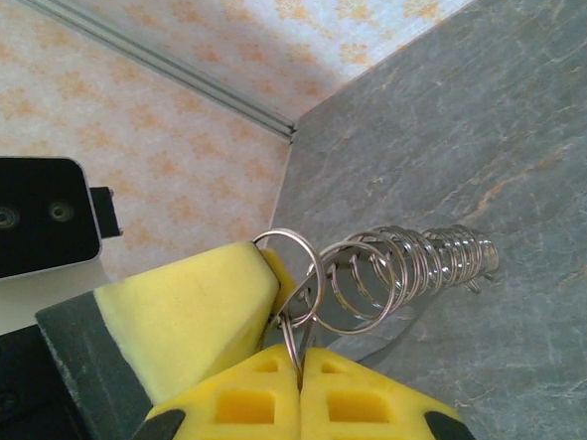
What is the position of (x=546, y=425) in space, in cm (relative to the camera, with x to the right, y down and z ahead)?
(17.4, 14.1, 25.9)

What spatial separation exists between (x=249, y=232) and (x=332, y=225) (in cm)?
30.1

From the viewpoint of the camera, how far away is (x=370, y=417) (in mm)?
71

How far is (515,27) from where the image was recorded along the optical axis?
0.404m

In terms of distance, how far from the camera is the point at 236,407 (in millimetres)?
72

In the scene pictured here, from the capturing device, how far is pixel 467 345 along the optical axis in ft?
1.078

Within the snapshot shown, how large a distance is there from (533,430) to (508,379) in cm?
3.6

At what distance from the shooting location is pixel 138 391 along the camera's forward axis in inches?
3.28

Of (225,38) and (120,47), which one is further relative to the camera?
(120,47)

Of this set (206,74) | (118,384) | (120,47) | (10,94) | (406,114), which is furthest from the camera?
(206,74)

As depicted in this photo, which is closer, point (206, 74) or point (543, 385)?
point (543, 385)

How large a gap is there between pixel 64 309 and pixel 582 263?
1.053ft

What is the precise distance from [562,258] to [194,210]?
635 millimetres

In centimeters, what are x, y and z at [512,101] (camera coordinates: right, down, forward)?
(21.6, -11.7, 37.5)

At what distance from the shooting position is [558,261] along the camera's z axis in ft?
0.947

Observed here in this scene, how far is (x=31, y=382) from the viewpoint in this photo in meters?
0.112

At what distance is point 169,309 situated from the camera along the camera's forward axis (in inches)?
3.39
